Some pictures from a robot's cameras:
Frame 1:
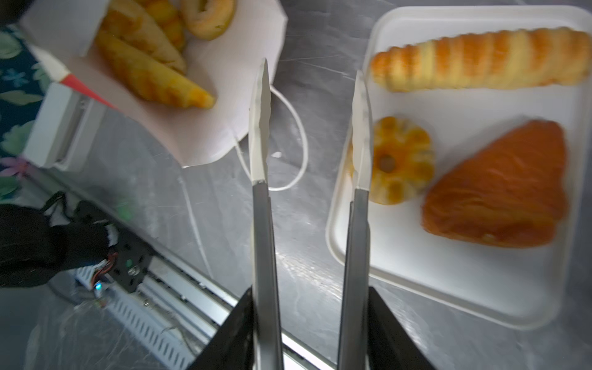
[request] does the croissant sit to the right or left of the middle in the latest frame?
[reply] Right.
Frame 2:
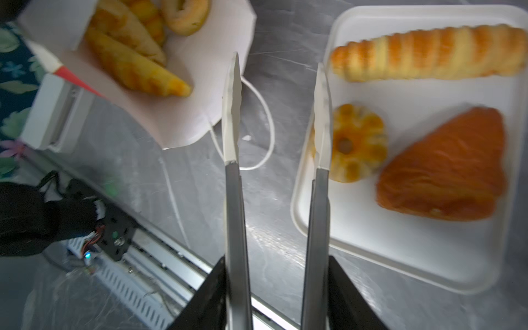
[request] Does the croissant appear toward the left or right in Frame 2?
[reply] Right.
